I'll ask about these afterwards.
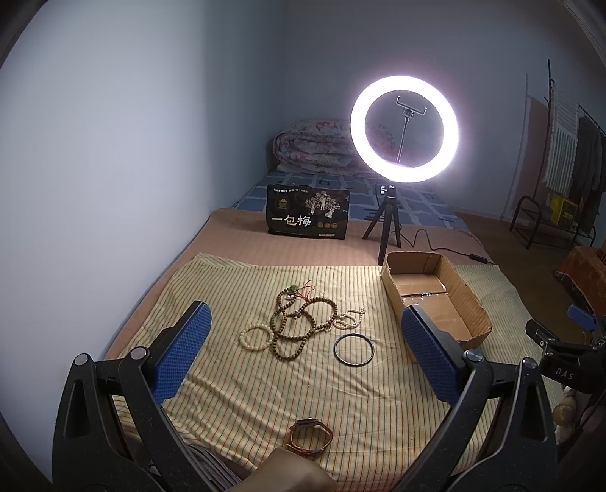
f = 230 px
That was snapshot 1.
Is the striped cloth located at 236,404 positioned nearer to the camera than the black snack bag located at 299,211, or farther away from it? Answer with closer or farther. closer
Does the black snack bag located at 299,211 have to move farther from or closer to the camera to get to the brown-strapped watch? closer
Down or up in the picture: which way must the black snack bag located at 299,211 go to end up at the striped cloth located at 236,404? down
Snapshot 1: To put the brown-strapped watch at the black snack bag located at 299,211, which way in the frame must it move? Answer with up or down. up
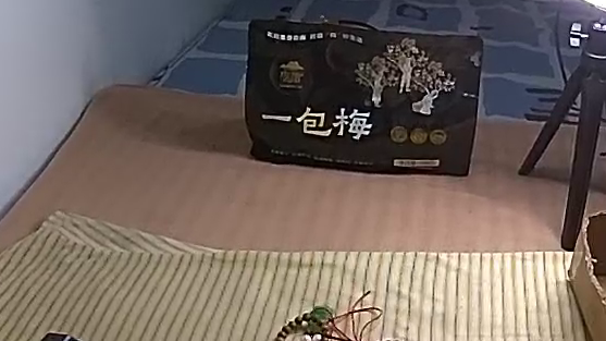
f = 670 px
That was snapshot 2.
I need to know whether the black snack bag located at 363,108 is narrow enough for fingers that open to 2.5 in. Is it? nope
